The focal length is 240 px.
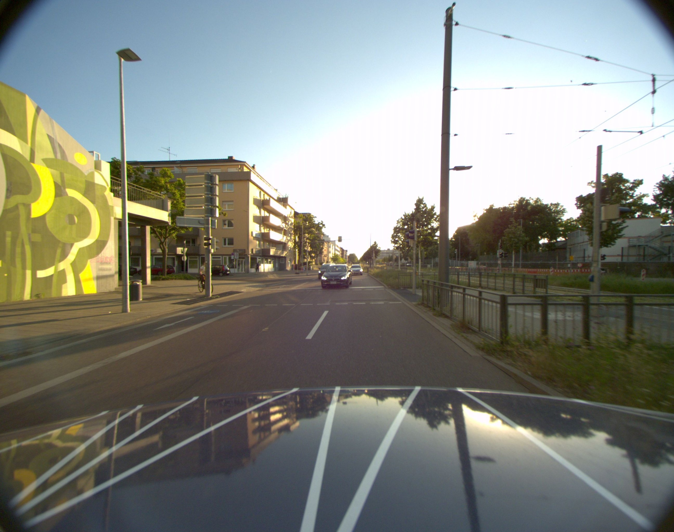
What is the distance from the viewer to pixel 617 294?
12.5 m

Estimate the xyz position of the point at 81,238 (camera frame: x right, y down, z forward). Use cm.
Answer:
(-1233, -147, 1136)

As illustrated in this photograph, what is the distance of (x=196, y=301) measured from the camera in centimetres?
1144

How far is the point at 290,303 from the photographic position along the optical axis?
412 inches

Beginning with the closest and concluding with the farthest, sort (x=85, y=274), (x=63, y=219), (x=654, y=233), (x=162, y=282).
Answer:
1. (x=63, y=219)
2. (x=85, y=274)
3. (x=162, y=282)
4. (x=654, y=233)

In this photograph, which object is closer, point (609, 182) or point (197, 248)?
point (197, 248)

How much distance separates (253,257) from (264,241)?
164 inches

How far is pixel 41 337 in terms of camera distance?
5747 millimetres

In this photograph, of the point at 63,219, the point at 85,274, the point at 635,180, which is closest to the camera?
the point at 63,219

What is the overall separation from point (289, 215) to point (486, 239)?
64.0 m

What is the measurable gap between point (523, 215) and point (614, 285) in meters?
49.4

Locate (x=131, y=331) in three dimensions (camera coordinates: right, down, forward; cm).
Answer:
(-559, 171, 641)

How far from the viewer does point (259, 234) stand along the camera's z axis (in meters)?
38.4

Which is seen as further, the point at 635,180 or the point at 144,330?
the point at 635,180

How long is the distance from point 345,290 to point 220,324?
343 inches

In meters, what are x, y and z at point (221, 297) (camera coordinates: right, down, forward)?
(-6.38, 1.56, 12.89)

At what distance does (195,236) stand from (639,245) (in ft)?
225

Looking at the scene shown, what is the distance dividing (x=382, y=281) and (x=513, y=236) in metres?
16.4

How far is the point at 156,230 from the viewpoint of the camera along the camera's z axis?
68.4 feet

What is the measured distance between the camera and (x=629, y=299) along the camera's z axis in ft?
34.6

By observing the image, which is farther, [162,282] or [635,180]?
[635,180]

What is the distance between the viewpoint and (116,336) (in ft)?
19.8

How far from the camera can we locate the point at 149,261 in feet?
54.7
